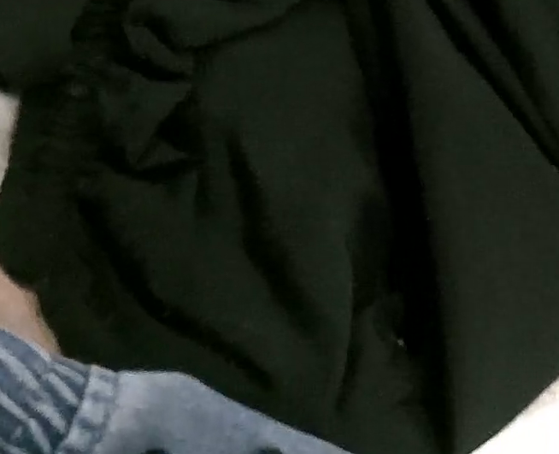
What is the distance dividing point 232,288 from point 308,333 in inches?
0.81

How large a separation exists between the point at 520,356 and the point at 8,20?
0.166m

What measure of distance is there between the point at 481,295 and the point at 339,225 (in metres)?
0.040

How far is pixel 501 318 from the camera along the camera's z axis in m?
0.152

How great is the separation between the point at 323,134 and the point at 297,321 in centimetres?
4.7

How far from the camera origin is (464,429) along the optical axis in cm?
14.3

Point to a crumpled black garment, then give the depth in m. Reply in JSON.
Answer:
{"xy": [343, 98], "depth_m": 0.162}

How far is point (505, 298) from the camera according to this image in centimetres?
15.3

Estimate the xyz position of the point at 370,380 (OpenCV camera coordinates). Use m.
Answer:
(0.022, 0.036, 0.146)

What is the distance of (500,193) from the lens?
0.160 meters

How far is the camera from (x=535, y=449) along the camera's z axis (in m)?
0.172

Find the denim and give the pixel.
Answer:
(204,423)

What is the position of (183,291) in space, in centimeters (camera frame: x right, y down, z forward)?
(-2.2, 1.5, 14.6)

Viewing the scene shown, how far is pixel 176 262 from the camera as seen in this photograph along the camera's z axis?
0.489ft

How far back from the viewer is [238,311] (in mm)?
145

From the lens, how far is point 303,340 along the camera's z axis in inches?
5.68
